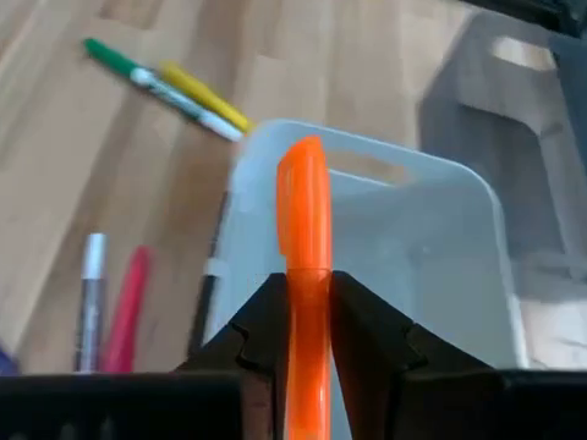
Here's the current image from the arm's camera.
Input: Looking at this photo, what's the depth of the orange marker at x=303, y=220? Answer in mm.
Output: 101 millimeters.
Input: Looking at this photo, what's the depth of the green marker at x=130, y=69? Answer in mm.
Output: 280 millimeters.
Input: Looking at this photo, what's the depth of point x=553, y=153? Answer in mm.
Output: 362 millimeters.
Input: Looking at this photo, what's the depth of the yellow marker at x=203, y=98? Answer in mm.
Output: 284 millimeters.
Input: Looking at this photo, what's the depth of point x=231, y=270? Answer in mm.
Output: 239 millimeters.
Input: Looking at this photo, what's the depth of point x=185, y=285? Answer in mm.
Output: 232 millimeters.
